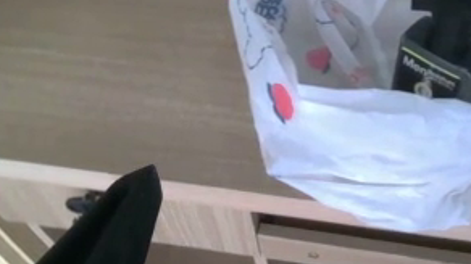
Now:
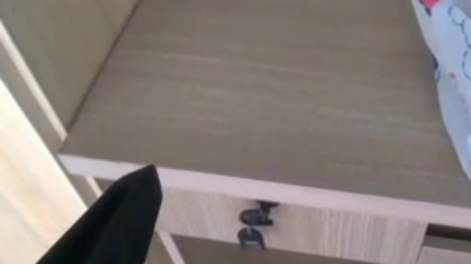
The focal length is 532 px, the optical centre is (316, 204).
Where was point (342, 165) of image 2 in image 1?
[153, 152]
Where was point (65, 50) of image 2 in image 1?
out of view
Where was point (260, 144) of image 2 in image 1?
[78, 133]
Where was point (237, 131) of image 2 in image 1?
[60, 121]
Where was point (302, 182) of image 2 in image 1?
[109, 170]
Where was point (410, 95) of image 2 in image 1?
[236, 86]
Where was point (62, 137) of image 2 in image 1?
out of view
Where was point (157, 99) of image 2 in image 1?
out of view
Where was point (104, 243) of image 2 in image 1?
on the gripper
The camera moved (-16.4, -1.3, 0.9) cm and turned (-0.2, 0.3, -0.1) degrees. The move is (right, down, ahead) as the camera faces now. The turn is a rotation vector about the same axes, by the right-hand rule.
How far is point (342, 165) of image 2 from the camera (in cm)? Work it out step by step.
In image 1: (153, 152)
Lens distortion: small
With the camera's turn undone = (153, 152) rotated by (0.2, -0.3, 0.1) degrees = (150, 150)
Parallax in x = 150 - 342 = -192 px
Pixels from centre = 150 - 316 = -166 px
Depth = (focal length * move right - pixels from centre * move ahead) / parallax = (532 * (-16.4) - (-166) * 0.9) / (-192) = (-8724.8 - (-149.4)) / (-192) = -8575.4 / (-192) = 44.7 cm
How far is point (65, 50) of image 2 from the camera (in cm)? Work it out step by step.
In image 1: out of view, so can't triangulate
Depth ≈ 44.5 cm
